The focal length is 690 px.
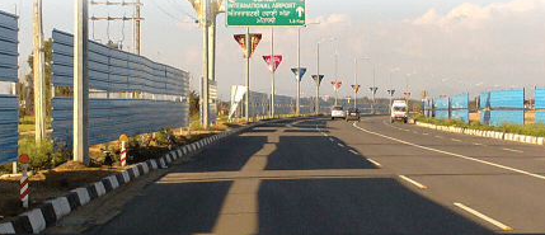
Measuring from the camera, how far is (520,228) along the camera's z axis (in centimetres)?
897

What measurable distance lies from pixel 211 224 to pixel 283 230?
116 cm

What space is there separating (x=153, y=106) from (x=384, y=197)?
1826 cm

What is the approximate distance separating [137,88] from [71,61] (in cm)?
757

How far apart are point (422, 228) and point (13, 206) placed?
6076mm

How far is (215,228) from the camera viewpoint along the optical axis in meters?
9.18

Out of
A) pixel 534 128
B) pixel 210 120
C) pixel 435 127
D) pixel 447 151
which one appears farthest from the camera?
pixel 435 127

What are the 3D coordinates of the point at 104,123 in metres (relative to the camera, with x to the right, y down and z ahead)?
(-5.04, 0.19, 20.81)

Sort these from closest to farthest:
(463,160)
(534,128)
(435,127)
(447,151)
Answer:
(463,160), (447,151), (534,128), (435,127)

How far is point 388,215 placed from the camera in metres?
10.1

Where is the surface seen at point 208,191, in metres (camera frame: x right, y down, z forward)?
(-1.25, 1.45, 13.56)

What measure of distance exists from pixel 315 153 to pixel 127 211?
555 inches

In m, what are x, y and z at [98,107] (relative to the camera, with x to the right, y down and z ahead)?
(-5.09, -0.30, 20.27)

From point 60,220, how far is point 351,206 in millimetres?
4508

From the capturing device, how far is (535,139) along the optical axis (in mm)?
33554

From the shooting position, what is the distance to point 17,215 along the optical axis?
9865 mm

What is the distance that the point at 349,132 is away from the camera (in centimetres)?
4348

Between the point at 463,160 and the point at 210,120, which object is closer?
the point at 463,160

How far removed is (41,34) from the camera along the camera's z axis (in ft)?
93.8

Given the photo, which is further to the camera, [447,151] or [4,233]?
[447,151]

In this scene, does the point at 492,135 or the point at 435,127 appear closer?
the point at 492,135

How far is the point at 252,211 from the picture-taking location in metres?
10.7

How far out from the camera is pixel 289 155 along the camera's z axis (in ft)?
76.3
